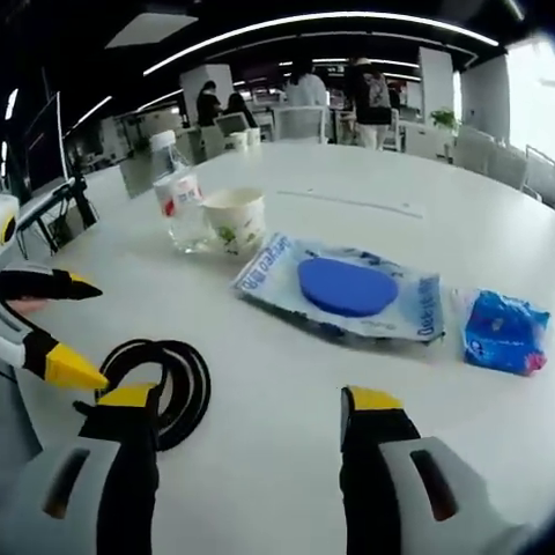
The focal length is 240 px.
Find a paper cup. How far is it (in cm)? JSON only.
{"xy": [234, 211], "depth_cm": 25.8}
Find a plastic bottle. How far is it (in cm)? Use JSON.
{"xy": [172, 174], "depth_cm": 27.8}
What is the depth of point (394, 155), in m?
0.685
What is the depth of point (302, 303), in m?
0.232
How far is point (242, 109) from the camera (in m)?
2.410
